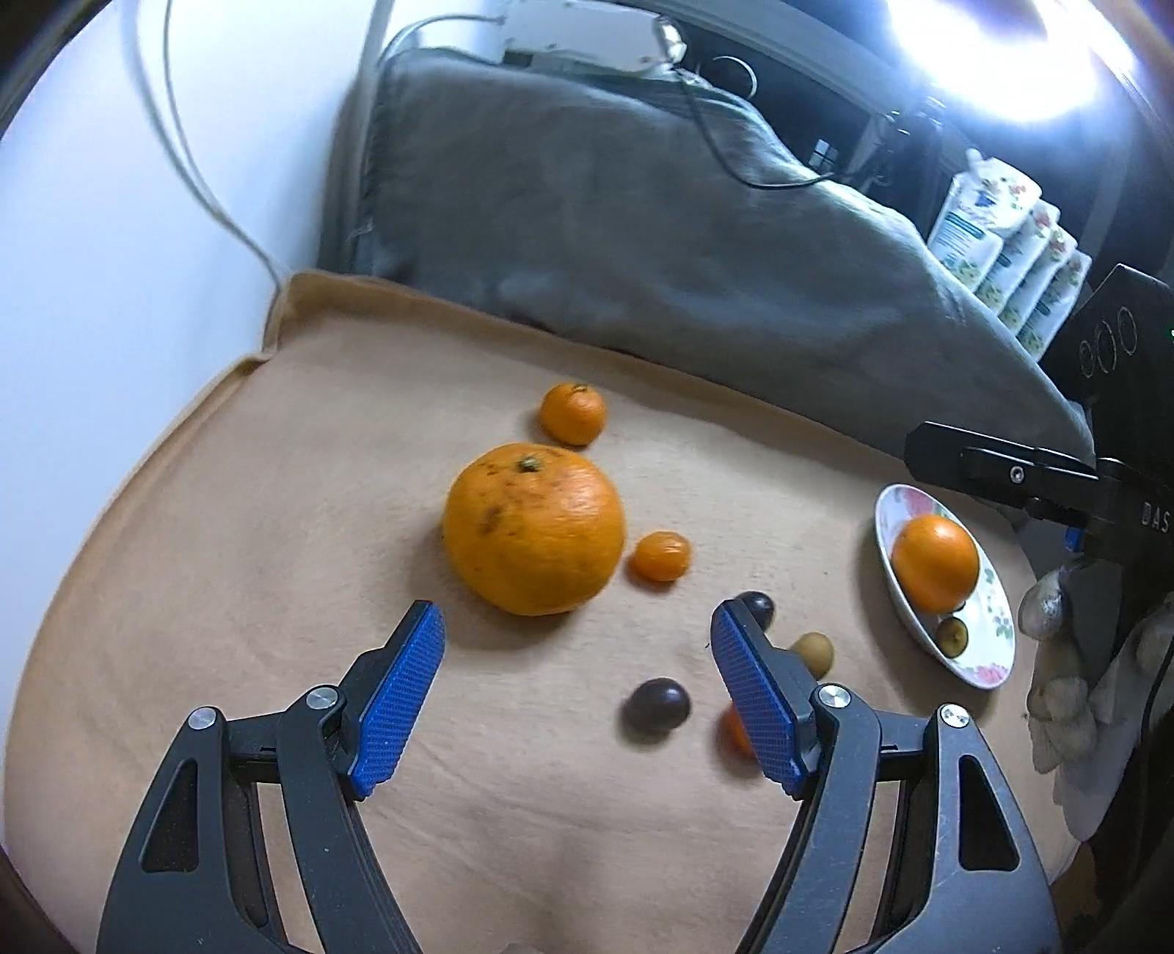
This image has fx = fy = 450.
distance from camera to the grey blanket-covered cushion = 24.3 centimeters
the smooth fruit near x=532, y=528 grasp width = 6.8 centimeters
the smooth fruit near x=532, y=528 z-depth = 15.3 centimeters
